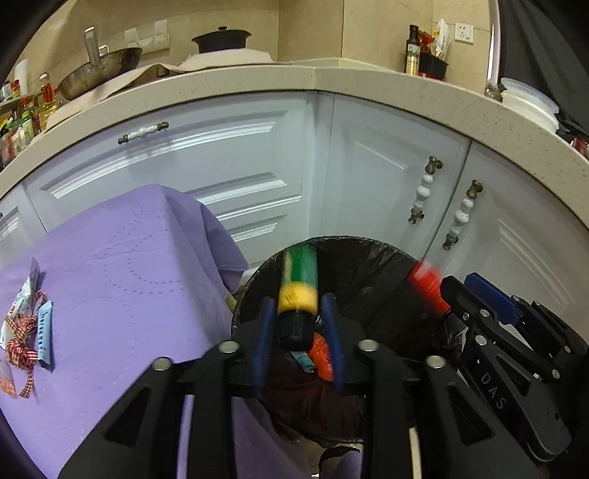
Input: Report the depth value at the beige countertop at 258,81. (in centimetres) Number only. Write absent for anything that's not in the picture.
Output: 38.4
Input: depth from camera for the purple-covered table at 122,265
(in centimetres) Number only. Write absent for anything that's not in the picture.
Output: 17.7
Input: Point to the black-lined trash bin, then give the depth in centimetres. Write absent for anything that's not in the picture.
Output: 372,258, 33.0 cm
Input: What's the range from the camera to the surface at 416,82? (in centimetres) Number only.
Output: 22.6
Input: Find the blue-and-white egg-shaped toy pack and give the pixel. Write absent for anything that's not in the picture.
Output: absent
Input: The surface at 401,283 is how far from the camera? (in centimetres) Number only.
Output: 30.9
